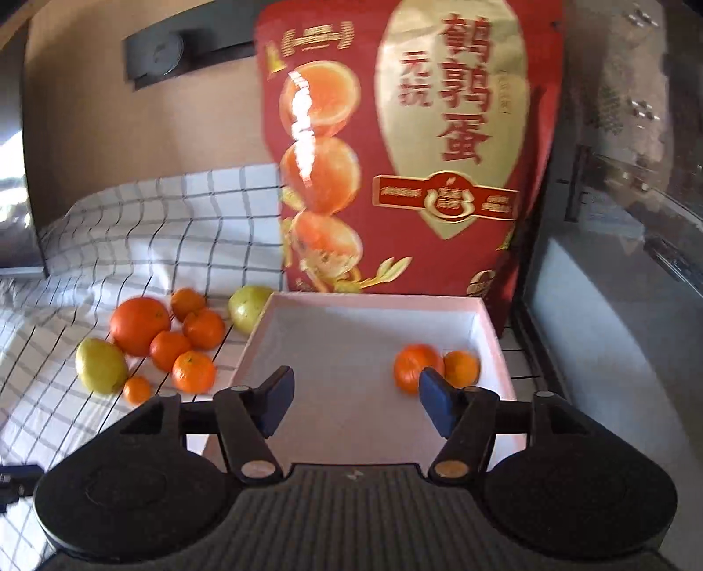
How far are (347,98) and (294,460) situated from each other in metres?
0.292

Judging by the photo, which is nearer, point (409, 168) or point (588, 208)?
point (409, 168)

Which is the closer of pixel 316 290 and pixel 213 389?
pixel 213 389

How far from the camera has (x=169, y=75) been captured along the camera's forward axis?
0.292 m

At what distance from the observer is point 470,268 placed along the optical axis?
0.892 ft

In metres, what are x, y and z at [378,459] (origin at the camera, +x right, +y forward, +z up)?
(0.018, 0.232, -0.129)

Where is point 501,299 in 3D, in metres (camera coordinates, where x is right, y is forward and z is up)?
(0.143, 0.299, -0.005)

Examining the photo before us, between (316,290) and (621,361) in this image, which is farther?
(316,290)

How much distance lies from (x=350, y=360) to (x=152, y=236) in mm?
321

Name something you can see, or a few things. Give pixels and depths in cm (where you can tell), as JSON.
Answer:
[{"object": "box", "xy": [351, 387], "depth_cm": 29.1}, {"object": "tall red snack bag", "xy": [408, 145], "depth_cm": 23.4}, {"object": "glass-fronted cabinet", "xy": [615, 264]}]

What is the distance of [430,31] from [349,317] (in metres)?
0.262

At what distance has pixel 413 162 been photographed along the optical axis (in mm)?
240

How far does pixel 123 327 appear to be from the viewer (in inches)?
11.24

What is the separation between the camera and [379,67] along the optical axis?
21.0 cm

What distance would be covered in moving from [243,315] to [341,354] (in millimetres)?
108

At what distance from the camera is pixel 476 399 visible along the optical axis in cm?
8.7

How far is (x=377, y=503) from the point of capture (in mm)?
47

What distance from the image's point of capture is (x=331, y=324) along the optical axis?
312 millimetres
